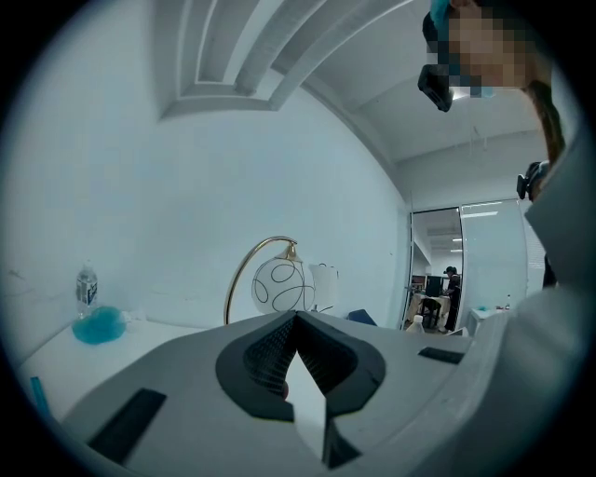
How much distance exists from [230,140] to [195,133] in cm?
17.0

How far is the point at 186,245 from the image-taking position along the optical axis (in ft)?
1.502

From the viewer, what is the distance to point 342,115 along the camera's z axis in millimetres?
1469

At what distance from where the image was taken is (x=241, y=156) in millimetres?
592

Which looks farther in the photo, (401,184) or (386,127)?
(401,184)

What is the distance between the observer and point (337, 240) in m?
0.951

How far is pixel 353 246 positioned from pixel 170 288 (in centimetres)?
113.4

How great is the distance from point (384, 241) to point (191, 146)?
1.792 meters

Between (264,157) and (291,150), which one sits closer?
(264,157)

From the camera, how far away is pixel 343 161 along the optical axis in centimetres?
106.6

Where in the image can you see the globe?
[277,285]

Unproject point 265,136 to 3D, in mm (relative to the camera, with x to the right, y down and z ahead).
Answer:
(-181, -563, 668)

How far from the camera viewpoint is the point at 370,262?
1.224m

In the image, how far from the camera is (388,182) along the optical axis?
1.732m

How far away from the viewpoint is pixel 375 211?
1357 mm

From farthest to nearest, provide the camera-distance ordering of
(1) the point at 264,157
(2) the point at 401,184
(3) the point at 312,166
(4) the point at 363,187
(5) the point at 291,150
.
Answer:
1. (2) the point at 401,184
2. (4) the point at 363,187
3. (3) the point at 312,166
4. (5) the point at 291,150
5. (1) the point at 264,157

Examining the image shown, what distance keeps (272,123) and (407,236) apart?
103.37 inches

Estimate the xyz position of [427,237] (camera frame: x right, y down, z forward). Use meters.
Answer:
(3.010, -0.025, 2.598)
